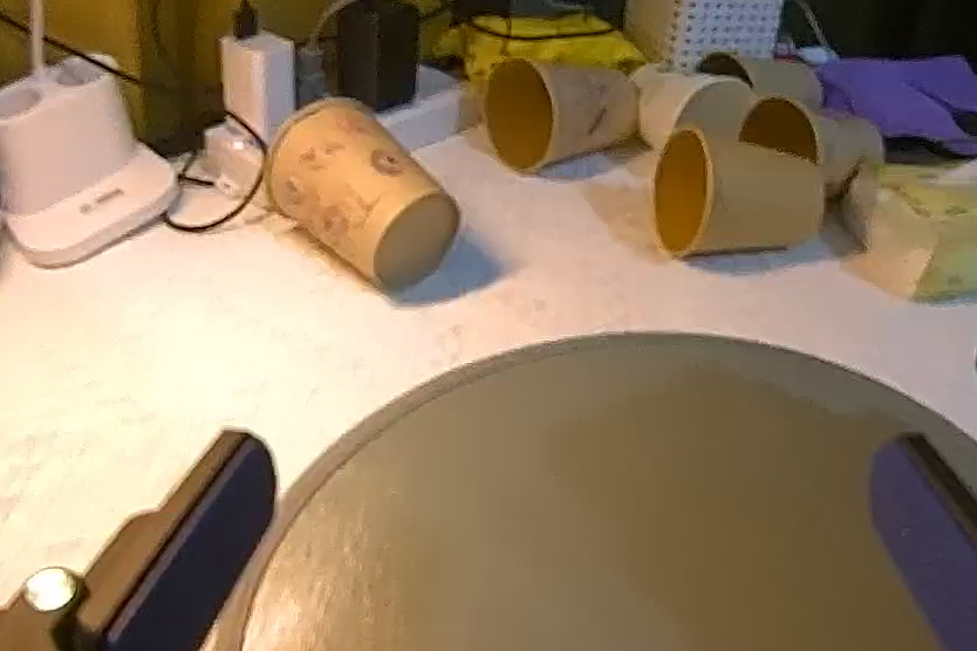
When swapping the brown paper cup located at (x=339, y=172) and the yellow tissue pack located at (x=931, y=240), which object travels toward the right of the frame: the brown paper cup or the yellow tissue pack?
The brown paper cup
What sign is the white basket located at (x=677, y=24)'s horizontal offset from centre if leftward counts as positive, negative or positive?
Negative
Sliding the white basket located at (x=677, y=24) straight sideways out of the frame, which way is the shorter trip, left or right?
Right
If the gripper were directly over the brown paper cup but should be over the yellow tissue pack, which way should it shift to correct the error, right or left?
Right
